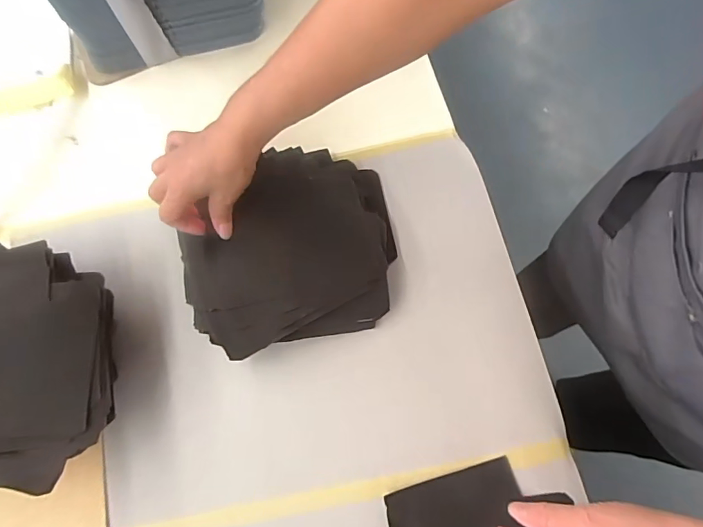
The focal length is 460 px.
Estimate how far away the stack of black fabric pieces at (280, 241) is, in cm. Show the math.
Edges: (180, 253), (396, 253)
Physical size ≈ 22.6 cm
Apparent size = 396 - 180 = 216 px
Depth = focal length × physical size / apparent size = 460 × 22.6 / 216 = 48.1 cm
